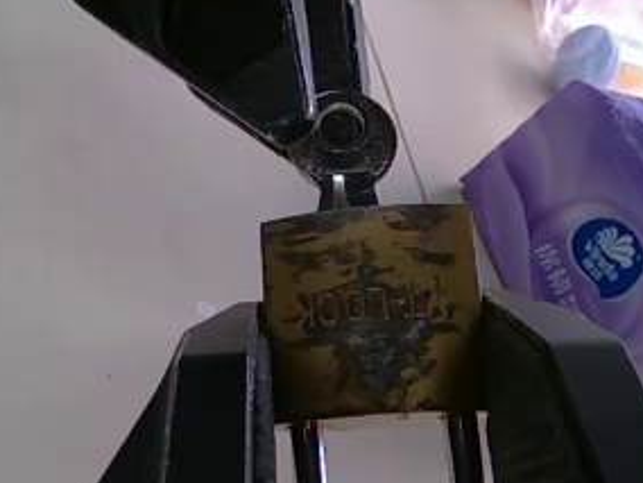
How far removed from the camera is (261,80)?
0.370 ft

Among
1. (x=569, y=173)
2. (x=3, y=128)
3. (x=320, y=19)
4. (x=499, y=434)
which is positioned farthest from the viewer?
(x=569, y=173)

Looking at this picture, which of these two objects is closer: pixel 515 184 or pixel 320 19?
pixel 320 19

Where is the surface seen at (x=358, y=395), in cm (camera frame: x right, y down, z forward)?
(0.4, 1.6, 9.1)

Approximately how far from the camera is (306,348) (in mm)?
94

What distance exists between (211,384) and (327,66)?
5.6 centimetres

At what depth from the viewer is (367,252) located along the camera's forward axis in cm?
9.9

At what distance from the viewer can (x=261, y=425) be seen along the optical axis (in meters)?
0.077

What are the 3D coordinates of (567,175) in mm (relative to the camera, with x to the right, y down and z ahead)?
(76, -20, 285)

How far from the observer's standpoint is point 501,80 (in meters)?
0.380

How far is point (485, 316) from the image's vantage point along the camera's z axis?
0.324 ft

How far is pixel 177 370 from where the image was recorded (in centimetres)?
8.4

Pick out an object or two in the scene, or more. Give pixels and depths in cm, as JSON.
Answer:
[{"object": "small brass-bodied padlock", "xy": [367, 307], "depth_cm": 9.6}, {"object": "purple tissue pack", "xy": [603, 257], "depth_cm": 27.1}]

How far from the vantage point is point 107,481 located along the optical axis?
0.224ft

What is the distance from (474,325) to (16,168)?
0.157m

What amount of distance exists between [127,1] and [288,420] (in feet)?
0.182

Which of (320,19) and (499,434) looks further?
(320,19)

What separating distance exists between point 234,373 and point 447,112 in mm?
277
